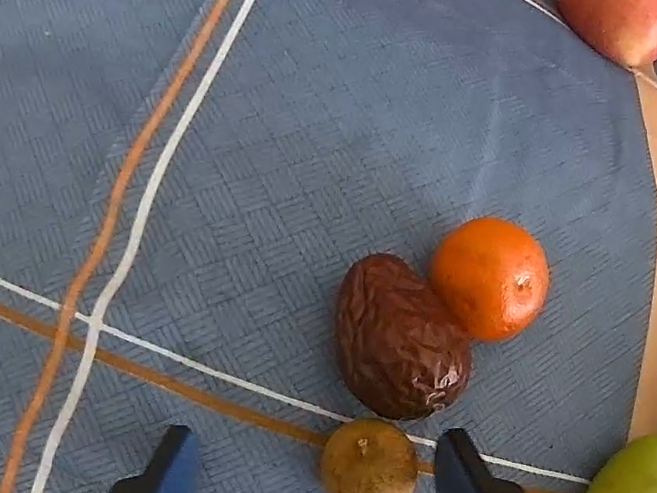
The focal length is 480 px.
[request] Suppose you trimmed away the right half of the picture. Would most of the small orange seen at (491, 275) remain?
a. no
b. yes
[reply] a. no
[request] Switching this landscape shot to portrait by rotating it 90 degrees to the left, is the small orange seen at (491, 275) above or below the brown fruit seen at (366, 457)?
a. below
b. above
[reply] b. above
